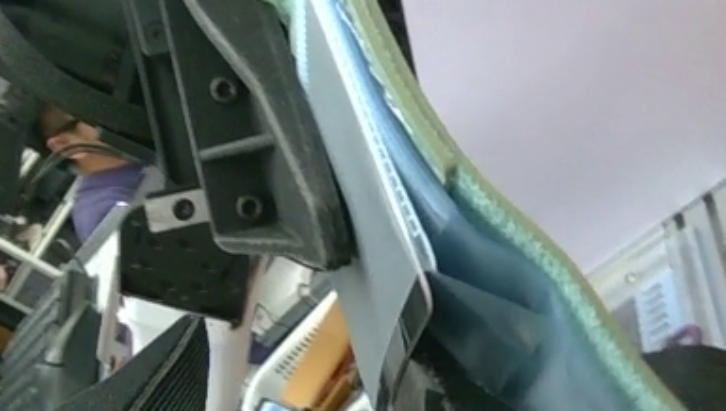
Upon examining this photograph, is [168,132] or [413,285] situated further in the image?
[168,132]

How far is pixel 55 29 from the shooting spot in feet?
0.892

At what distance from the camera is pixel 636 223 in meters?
0.716

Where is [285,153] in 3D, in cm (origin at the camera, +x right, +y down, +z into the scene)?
(-1.4, -1.0, 15.1)

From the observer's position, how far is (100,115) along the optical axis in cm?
29.2

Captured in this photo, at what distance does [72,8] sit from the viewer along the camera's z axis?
0.268 meters

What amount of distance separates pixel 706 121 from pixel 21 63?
1.743 feet

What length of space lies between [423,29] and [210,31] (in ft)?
1.551

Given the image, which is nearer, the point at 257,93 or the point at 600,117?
the point at 257,93

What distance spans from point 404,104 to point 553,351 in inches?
1.42

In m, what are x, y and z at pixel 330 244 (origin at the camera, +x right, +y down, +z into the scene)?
(-0.005, 0.006, 0.134)

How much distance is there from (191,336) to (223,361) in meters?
0.256

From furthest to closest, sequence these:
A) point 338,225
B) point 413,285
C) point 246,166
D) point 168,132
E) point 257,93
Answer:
1. point 168,132
2. point 246,166
3. point 257,93
4. point 338,225
5. point 413,285

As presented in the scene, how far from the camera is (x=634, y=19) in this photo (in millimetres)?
604

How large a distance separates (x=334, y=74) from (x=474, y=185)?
30mm

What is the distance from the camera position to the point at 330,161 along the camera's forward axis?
0.136 m

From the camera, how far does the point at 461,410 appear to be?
0.097 metres

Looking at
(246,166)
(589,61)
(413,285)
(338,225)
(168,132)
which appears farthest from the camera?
(589,61)

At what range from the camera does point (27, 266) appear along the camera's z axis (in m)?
4.227

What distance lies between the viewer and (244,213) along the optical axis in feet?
0.642

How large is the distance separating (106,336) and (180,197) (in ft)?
1.265

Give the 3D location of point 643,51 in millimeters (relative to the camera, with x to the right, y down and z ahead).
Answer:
(210, -115, 618)

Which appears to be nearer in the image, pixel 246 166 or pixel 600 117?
pixel 246 166
